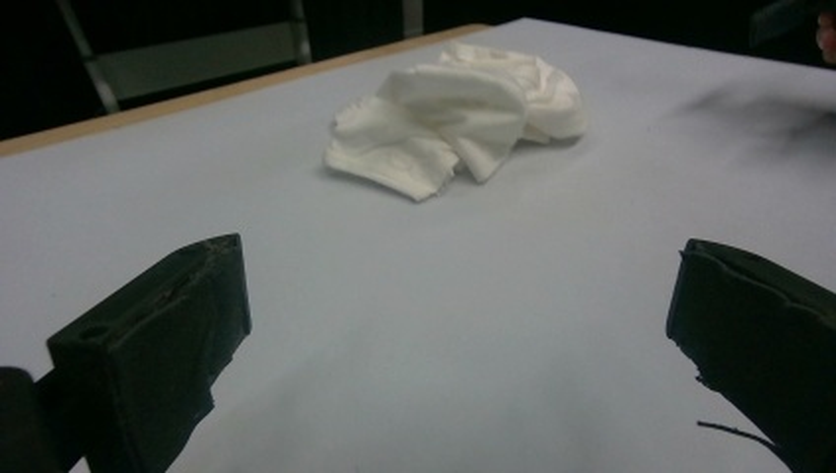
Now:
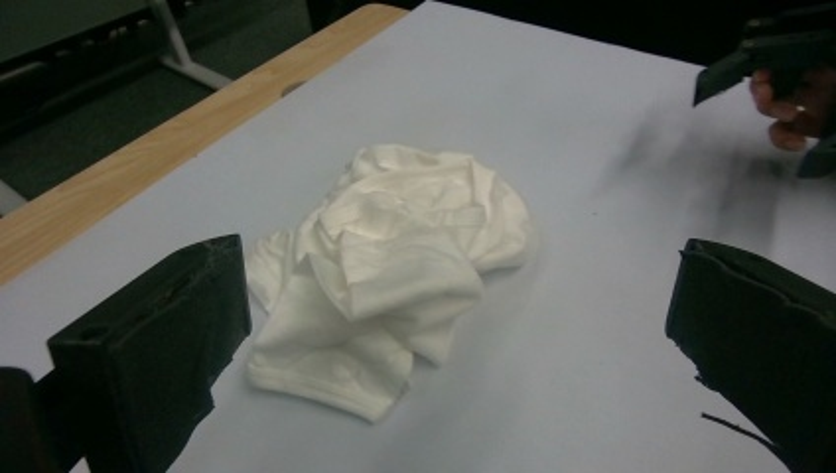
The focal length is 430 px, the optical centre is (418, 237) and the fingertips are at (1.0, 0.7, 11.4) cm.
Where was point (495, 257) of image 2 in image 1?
[540, 107]
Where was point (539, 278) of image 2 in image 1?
[584, 155]
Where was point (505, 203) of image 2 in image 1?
[560, 84]
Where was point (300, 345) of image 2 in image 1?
[369, 138]
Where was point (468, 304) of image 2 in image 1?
[513, 118]
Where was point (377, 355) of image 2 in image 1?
[428, 152]
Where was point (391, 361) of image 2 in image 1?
[439, 154]
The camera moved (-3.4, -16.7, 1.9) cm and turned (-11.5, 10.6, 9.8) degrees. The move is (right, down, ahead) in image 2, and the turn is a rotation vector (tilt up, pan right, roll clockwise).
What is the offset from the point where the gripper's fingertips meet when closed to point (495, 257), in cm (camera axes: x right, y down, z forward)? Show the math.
Same point in image 1: (540, 107)
Lens distortion: small
Without the rotation = (540, 107) rotated by (11.5, -10.6, -9.8) degrees = (432, -2)
Disparity in y = -2 - 257 = -259 px
Pixels from centre = -2 - 237 = -239 px
Depth = (focal length · move down - pixels from centre · move ahead) / disparity = (430 · (-16.7) - (-239) · 1.9) / (-259) = (-7181 - (-454.1)) / (-259) = -6726.9 / (-259) = 26.0 cm
Right of the camera = (x - centre x) · depth / focal length = (495 - 418) · 26.0 / 430 = 4.7 cm
Down from the camera = (y - centre y) · depth / focal length = (257 - 237) · 26.0 / 430 = 1.2 cm
From the fingertips = (right, down, depth) - fingertips = (4.7, 1.2, 26.0) - (1.0, 0.7, 11.4) = (3.7, 0.5, 14.6) cm
Between the fingers? no
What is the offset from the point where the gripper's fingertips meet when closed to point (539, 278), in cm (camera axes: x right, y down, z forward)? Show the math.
Same point in image 1: (584, 155)
Lens distortion: small
Without the rotation = (584, 155) rotated by (11.5, -10.6, -9.8) degrees = (482, 46)
Disparity in y = 46 - 278 = -232 px
Pixels from centre = 46 - 237 = -191 px
Depth = (focal length · move down - pixels from centre · move ahead) / disparity = (430 · (-16.7) - (-191) · 1.9) / (-232) = (-7181 - (-362.9)) / (-232) = -6818.1 / (-232) = 29.4 cm
Right of the camera = (x - centre x) · depth / focal length = (539 - 418) · 29.4 / 430 = 8.3 cm
Down from the camera = (y - centre y) · depth / focal length = (278 - 237) · 29.4 / 430 = 2.8 cm
From the fingertips = (right, down, depth) - fingertips = (8.3, 2.8, 29.4) - (1.0, 0.7, 11.4) = (7.3, 2.1, 18.0) cm
Between the fingers? no
